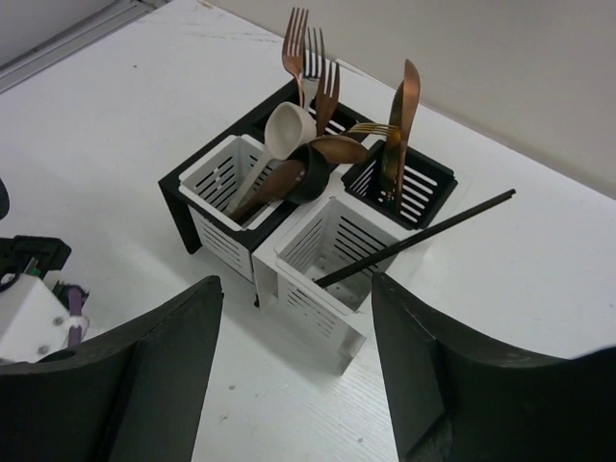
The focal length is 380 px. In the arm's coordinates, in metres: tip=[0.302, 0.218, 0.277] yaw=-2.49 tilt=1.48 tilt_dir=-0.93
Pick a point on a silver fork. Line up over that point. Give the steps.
Silver fork: at (313, 69)
Going straight down, the gripper lands at: (285, 406)
Gap right in the image ≈ 0.018 m
Gap up in the image ≈ 0.287 m
Image right, in the arm's axes = (cos(yaw), sin(yaw)) = (cos(-2.49), sin(-2.49)) = (-0.795, -0.606)
Image up, in the arm's axes = (-sin(yaw), cos(yaw)) = (0.606, -0.795)
Move = gap right × image right + gap up × image up = 0.018 × (-0.795, -0.606) + 0.287 × (0.606, -0.795) = (0.160, -0.239) m
New position = tip + move = (0.302, 0.218) + (0.160, -0.239) = (0.462, -0.021) m
Length of the move = √(0.160² + (-0.239)²) = 0.288 m
Lined up before moving (within 0.02 m)? 0.288 ≥ 0.02, so no
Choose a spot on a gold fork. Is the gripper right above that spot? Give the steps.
Gold fork: at (298, 19)
Going straight down, the gripper lands at: (285, 406)
Gap right in the image ≈ 0.002 m
Gap up in the image ≈ 0.329 m
Image right, in the arm's axes = (cos(yaw), sin(yaw)) = (cos(-2.49), sin(-2.49)) = (-0.795, -0.606)
Image up, in the arm's axes = (-sin(yaw), cos(yaw)) = (0.606, -0.795)
Move = gap right × image right + gap up × image up = 0.002 × (-0.795, -0.606) + 0.329 × (0.606, -0.795) = (0.198, -0.263) m
New position = tip + move = (0.302, 0.218) + (0.198, -0.263) = (0.500, -0.045) m
Length of the move = √(0.198² + (-0.263)²) = 0.329 m
Lined up (within 0.02 m)? 0.329 ≥ 0.02, so no
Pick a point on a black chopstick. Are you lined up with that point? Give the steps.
Black chopstick: at (343, 273)
Going straight down, the gripper lands at: (285, 406)
Gap right in the image ≈ 0.048 m
Gap up in the image ≈ 0.092 m
Image right, in the arm's axes = (cos(yaw), sin(yaw)) = (cos(-2.49), sin(-2.49)) = (-0.795, -0.606)
Image up, in the arm's axes = (-sin(yaw), cos(yaw)) = (0.606, -0.795)
Move = gap right × image right + gap up × image up = 0.048 × (-0.795, -0.606) + 0.092 × (0.606, -0.795) = (0.018, -0.102) m
New position = tip + move = (0.302, 0.218) + (0.018, -0.102) = (0.320, 0.116) m
Length of the move = √(0.018² + (-0.102)²) = 0.104 m
Lined up (within 0.02 m)? 0.104 ≥ 0.02, so no
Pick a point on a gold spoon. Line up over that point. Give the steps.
Gold spoon: at (339, 149)
Going straight down, the gripper lands at: (285, 406)
Gap right in the image ≈ 0.035 m
Gap up in the image ≈ 0.153 m
Image right, in the arm's axes = (cos(yaw), sin(yaw)) = (cos(-2.49), sin(-2.49)) = (-0.795, -0.606)
Image up, in the arm's axes = (-sin(yaw), cos(yaw)) = (0.606, -0.795)
Move = gap right × image right + gap up × image up = 0.035 × (-0.795, -0.606) + 0.153 × (0.606, -0.795) = (0.065, -0.143) m
New position = tip + move = (0.302, 0.218) + (0.065, -0.143) = (0.367, 0.075) m
Length of the move = √(0.065² + (-0.143)²) = 0.157 m
Lined up before moving (within 0.02 m)? 0.157 ≥ 0.02, so no
